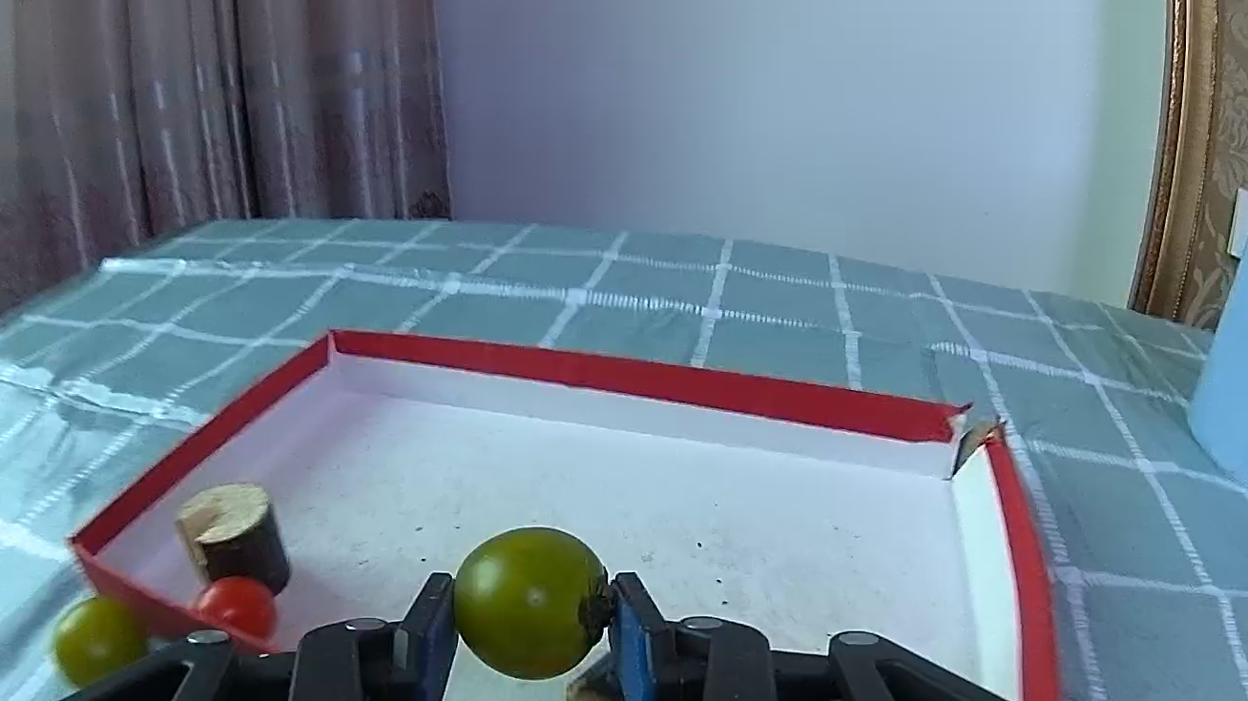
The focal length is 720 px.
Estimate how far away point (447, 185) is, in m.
1.364
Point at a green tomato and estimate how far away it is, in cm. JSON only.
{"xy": [528, 603], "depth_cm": 12.6}
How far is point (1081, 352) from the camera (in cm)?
40.6
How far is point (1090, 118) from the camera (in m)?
0.687
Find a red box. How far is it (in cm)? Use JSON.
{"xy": [675, 375], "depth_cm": 31.4}
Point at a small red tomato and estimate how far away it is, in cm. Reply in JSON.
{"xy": [238, 607], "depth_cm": 20.3}
